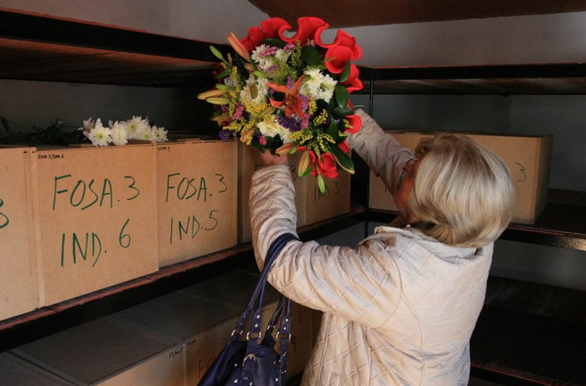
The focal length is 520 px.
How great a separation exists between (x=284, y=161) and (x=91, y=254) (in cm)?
52

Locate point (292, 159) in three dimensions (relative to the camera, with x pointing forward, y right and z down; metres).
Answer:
(1.68, 0.00, -0.11)

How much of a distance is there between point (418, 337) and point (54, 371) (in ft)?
2.77

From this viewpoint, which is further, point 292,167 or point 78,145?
point 292,167

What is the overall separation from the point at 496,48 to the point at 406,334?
1.65m

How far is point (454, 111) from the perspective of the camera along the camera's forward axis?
2.49 meters

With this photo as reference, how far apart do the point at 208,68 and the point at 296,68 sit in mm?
328

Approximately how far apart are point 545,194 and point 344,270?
1.28m

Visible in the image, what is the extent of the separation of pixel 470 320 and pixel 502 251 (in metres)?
1.31

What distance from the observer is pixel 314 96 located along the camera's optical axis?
1.15 meters

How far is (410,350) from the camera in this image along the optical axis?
1.20 metres

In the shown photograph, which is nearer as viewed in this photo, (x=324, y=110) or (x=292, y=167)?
(x=324, y=110)

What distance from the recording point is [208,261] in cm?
141

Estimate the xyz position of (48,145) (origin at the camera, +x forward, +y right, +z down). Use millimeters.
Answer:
(1114, -527, -103)

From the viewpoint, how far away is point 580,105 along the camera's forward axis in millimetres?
2214

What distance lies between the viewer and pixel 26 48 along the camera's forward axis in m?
0.96

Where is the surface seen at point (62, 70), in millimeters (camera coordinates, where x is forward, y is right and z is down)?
(1374, -614, -325)

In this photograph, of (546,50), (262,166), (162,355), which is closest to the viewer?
(162,355)

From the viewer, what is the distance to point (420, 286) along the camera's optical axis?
1.11 m

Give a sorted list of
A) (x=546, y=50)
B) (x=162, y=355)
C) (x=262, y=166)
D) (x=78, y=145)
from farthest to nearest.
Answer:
(x=546, y=50) > (x=262, y=166) > (x=162, y=355) > (x=78, y=145)

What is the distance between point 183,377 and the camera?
1396mm

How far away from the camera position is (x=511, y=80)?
5.45 ft
